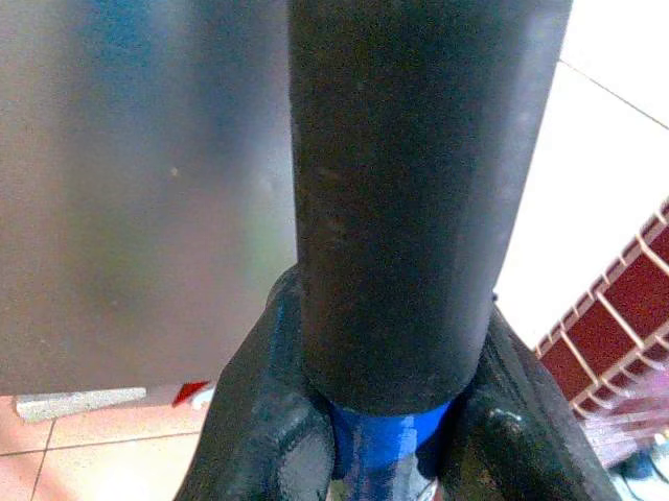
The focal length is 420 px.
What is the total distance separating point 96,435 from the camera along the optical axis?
767mm

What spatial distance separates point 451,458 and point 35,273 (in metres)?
0.610

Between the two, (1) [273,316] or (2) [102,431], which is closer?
(1) [273,316]

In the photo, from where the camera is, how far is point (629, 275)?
30.0 centimetres

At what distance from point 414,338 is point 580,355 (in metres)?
0.349

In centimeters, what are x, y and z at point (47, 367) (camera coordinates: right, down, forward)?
(-46.5, 19.9, 68.2)

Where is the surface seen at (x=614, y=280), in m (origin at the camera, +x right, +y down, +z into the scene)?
(0.212, 0.026, 0.313)

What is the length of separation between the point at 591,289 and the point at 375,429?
0.340m

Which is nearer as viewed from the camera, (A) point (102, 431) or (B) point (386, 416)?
(B) point (386, 416)

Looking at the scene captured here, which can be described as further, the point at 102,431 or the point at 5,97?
the point at 102,431

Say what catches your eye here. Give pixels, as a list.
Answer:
- black grip (401,198)

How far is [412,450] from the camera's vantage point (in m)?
0.064

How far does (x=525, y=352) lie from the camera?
0.066 m

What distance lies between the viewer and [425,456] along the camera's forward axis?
66 millimetres

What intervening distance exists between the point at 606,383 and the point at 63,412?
87.0cm

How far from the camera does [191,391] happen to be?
0.844m

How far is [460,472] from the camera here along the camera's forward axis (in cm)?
6.5

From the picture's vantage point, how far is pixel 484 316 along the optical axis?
5.9cm
